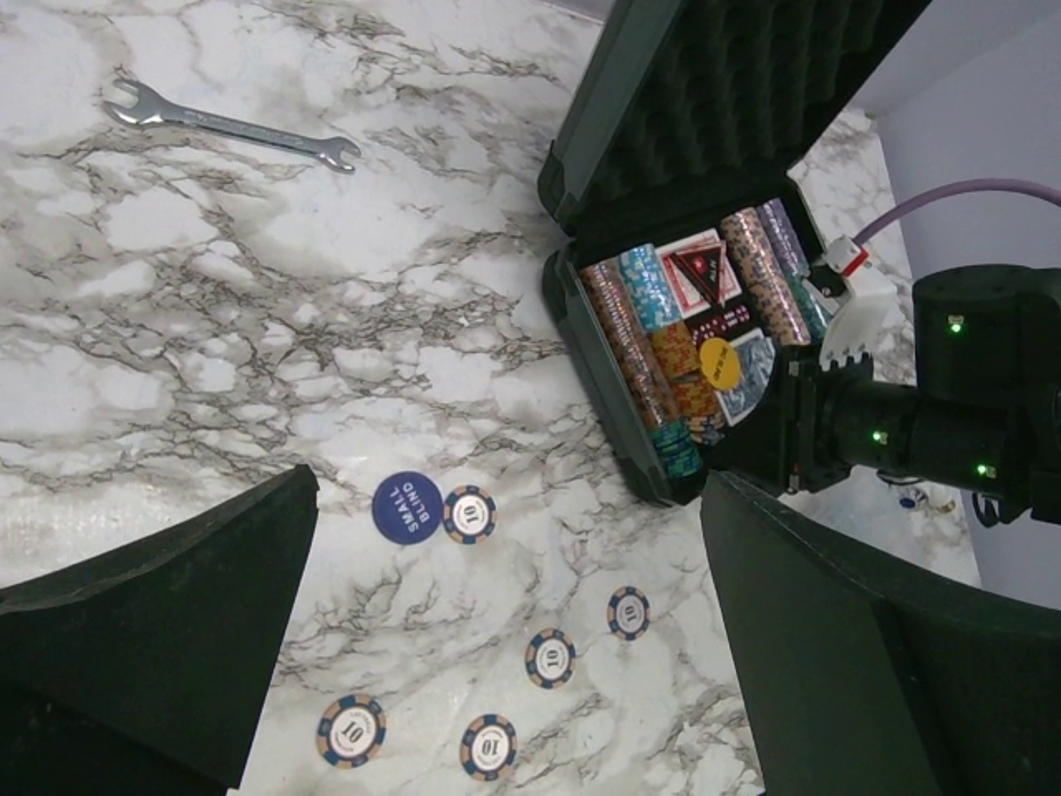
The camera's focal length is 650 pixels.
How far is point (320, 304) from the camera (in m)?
0.426
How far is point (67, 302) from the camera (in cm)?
35.3
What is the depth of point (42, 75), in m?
0.370
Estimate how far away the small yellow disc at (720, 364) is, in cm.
57.4
